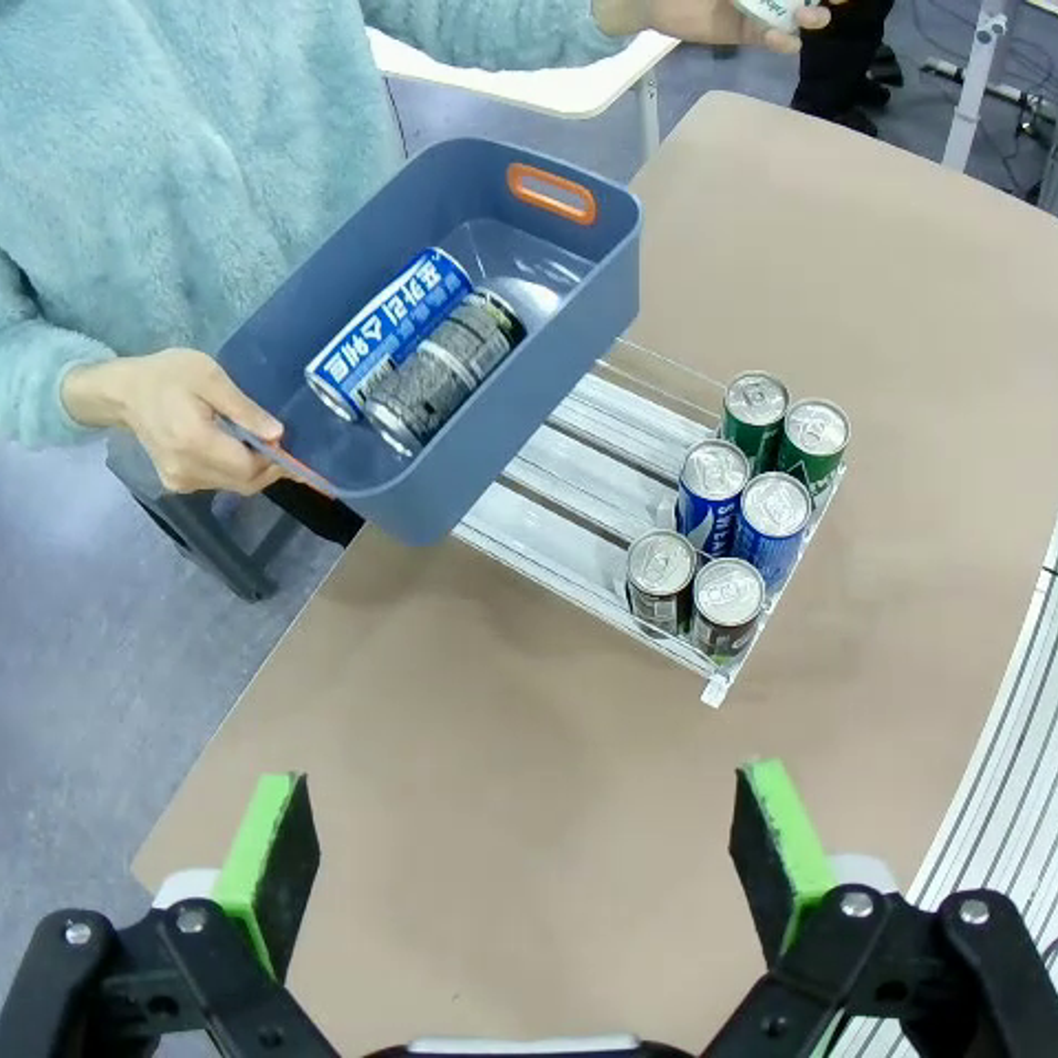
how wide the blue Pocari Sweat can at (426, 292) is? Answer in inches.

About 1.9in.

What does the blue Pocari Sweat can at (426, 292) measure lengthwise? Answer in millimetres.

About 142mm.

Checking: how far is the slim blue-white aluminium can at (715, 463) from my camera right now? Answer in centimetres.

About 57.6cm.

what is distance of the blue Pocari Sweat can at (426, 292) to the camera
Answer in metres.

About 0.559m.

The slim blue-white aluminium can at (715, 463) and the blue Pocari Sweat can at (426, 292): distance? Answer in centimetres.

About 24.8cm.

